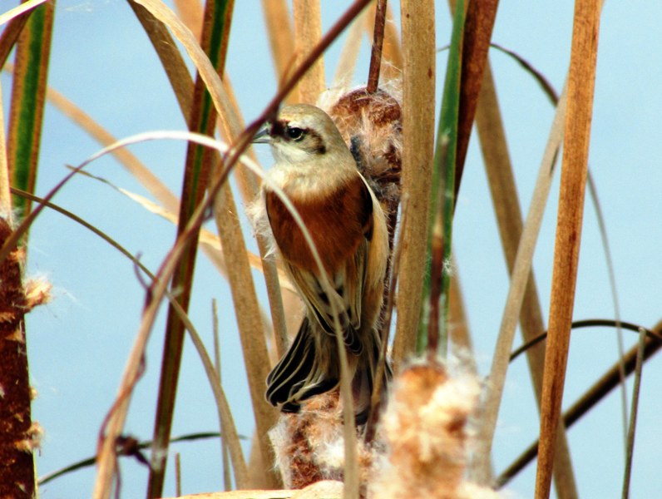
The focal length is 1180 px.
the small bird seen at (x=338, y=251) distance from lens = 399 millimeters
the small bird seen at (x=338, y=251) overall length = 108 millimeters
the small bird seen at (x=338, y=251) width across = 35 millimeters
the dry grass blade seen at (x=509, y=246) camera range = 458 millimeters
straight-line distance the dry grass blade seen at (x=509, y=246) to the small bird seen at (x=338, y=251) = 89 millimeters
